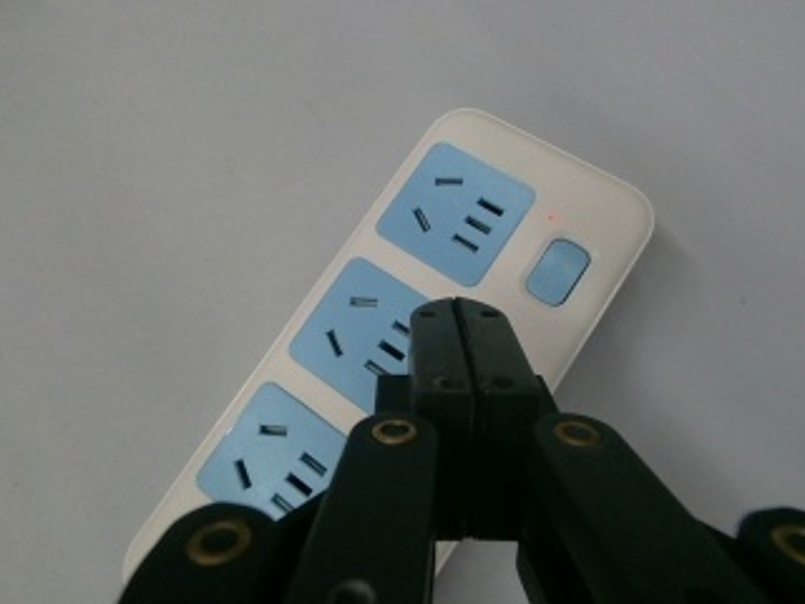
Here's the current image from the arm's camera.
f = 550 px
Taking the white power strip at (393, 341) as the reference point, is the blue switch at (559, 273) to the right or to the left in the picture?

Right

Hey, can you tell me if the blue switch at (559, 273) is wider than 3 centimeters?

No

